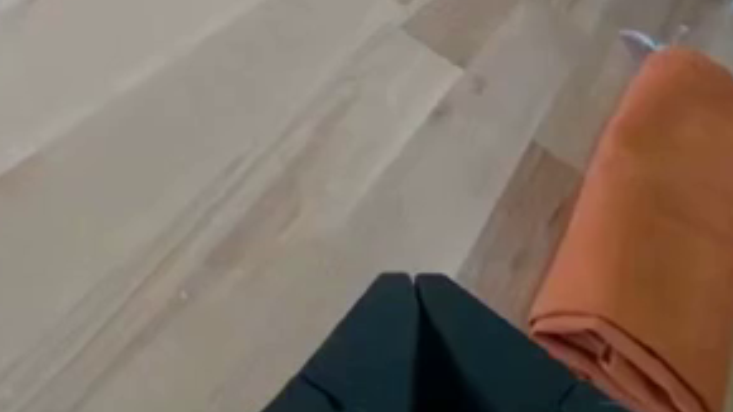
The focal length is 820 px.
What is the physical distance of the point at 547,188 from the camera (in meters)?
0.361

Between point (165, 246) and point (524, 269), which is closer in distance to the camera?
point (165, 246)

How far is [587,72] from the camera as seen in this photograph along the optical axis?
0.449 m

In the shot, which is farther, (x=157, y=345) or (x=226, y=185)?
(x=226, y=185)

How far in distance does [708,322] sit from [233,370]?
177 millimetres

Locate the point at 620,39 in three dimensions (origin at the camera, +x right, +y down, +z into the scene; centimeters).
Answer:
(15.4, -10.1, 49.4)

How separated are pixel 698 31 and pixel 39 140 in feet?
1.468

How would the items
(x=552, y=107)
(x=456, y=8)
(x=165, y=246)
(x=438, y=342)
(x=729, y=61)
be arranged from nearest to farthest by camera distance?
(x=438, y=342)
(x=165, y=246)
(x=552, y=107)
(x=456, y=8)
(x=729, y=61)

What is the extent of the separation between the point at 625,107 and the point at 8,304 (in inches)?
11.74

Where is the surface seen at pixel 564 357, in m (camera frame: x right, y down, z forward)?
(0.068, 0.052, 0.285)

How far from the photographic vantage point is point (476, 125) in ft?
1.216

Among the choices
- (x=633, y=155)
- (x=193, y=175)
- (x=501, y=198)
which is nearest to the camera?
(x=193, y=175)

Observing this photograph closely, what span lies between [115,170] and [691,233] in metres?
0.230

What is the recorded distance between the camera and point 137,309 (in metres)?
0.240

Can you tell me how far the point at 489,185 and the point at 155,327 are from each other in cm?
16.2

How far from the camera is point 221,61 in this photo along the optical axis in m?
0.329

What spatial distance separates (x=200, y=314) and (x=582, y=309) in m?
0.126

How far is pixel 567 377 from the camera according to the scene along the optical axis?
0.076 m

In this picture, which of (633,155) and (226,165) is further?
(633,155)

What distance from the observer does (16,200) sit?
247 mm

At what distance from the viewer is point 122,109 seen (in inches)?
11.40

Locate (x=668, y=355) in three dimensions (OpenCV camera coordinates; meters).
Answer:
(0.100, 0.049, 0.275)

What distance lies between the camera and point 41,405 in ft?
0.690
